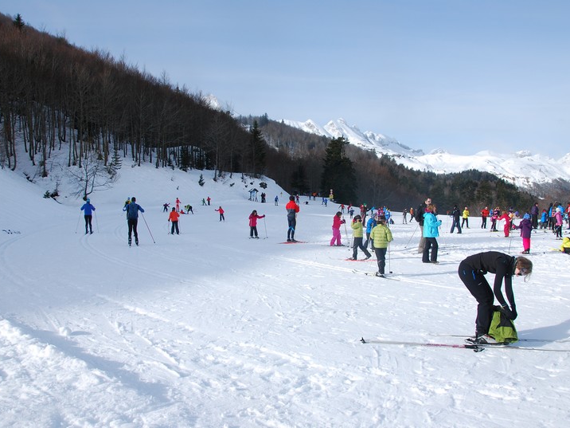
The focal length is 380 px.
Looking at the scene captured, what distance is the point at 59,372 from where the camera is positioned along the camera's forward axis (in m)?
4.11

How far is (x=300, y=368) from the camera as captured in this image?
438cm

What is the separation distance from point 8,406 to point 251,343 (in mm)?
2622

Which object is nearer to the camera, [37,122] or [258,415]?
[258,415]

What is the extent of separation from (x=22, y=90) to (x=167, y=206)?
20.5 metres

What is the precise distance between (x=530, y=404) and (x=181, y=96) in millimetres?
69316

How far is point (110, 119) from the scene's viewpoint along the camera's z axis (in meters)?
46.8

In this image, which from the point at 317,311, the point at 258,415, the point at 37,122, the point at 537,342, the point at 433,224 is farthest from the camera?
the point at 37,122

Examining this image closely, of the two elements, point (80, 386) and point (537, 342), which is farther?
point (537, 342)

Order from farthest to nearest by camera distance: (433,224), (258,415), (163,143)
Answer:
(163,143), (433,224), (258,415)

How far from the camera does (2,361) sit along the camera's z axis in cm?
434

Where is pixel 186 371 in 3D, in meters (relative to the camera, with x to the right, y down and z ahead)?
(-1.08, 1.73, 4.24)

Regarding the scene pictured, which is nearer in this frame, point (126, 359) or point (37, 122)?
point (126, 359)

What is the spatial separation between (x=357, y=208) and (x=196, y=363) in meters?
50.8

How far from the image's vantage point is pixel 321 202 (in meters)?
58.1

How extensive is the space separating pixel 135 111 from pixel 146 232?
120 feet

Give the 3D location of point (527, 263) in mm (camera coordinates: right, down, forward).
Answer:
(3113, 634, 4859)

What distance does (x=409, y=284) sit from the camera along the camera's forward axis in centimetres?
941

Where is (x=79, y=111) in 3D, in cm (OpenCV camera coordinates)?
(-2458, -1219, 4652)

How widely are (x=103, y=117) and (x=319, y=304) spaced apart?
151 feet

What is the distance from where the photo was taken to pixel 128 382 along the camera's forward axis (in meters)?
3.93

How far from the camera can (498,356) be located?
4.86m

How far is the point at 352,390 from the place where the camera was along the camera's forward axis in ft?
12.8
